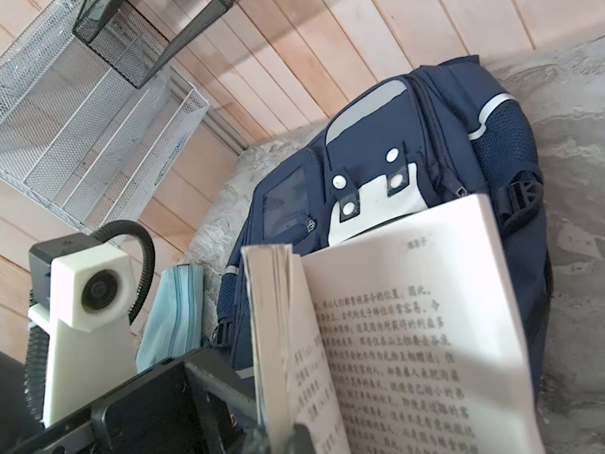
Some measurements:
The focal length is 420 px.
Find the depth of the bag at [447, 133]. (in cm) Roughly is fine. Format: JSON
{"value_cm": 40}
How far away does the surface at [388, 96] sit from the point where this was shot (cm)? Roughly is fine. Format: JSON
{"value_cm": 47}
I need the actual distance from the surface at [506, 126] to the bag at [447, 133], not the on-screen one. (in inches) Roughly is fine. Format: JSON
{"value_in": 2}
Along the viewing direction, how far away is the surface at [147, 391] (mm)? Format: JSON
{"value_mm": 214}
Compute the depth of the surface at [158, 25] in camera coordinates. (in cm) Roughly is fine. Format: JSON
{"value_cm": 77}
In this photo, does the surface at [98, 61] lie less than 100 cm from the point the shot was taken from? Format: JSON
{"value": true}
